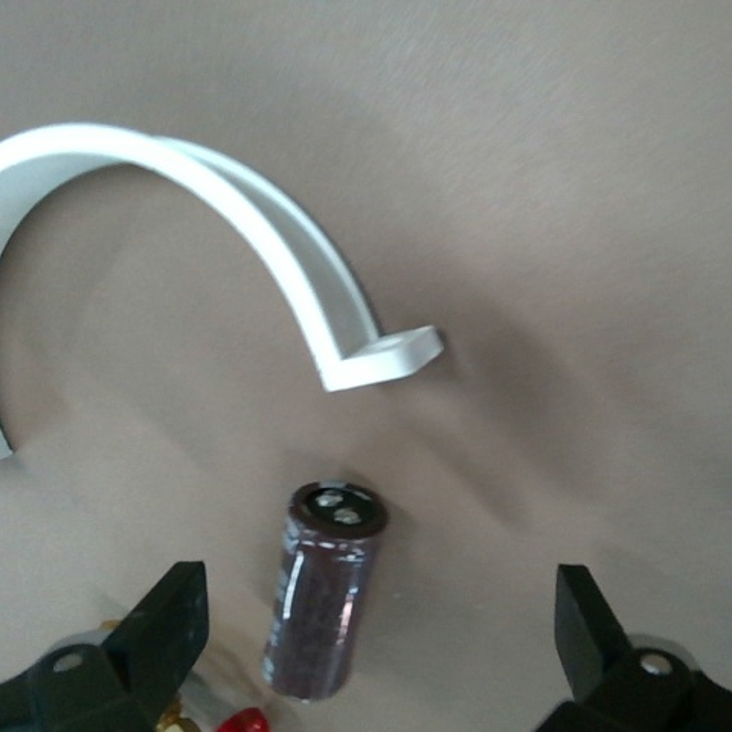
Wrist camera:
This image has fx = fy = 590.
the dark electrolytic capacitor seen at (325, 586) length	7 centimeters
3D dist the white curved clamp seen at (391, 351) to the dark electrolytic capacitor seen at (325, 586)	7 centimeters
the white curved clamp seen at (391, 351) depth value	15 centimeters
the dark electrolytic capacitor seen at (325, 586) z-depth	17 centimeters
